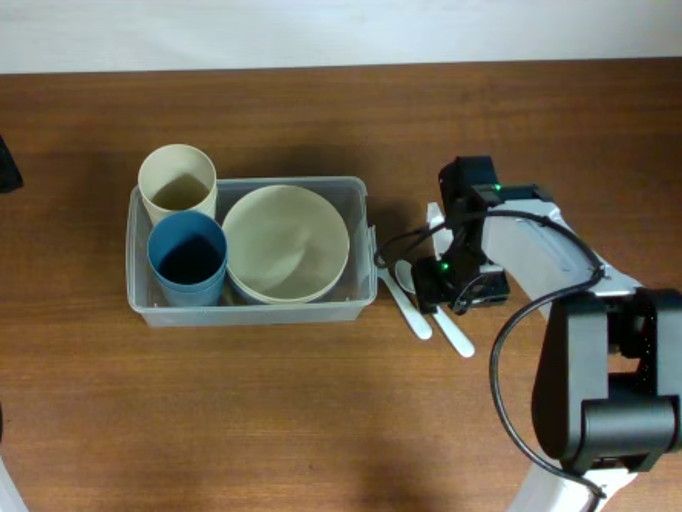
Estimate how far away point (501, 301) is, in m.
0.86
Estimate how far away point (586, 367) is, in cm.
49.5
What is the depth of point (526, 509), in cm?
62.7
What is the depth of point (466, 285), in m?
0.81
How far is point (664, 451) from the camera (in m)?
0.51
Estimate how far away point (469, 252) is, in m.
0.76
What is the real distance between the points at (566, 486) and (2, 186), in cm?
58.5
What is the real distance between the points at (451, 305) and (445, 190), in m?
0.14
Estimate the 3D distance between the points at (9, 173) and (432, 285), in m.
0.50
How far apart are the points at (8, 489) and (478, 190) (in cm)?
52.4
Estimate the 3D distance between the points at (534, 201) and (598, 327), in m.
0.21
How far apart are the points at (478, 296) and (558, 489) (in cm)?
32.0
